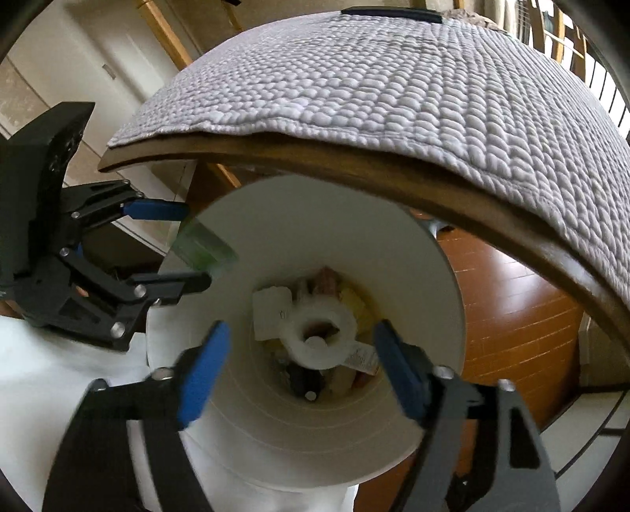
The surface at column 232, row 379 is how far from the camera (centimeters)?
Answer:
25.7 cm
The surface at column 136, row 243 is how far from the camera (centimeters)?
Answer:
106.9 cm
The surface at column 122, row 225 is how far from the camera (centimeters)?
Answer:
93.4 cm
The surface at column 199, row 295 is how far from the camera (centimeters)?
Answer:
26.8 cm
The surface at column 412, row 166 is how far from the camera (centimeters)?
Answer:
8.8 cm
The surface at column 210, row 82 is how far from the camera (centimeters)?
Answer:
19.1 cm
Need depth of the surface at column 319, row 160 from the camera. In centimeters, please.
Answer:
10.4 cm
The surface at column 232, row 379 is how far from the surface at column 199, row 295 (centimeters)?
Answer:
10.7 cm
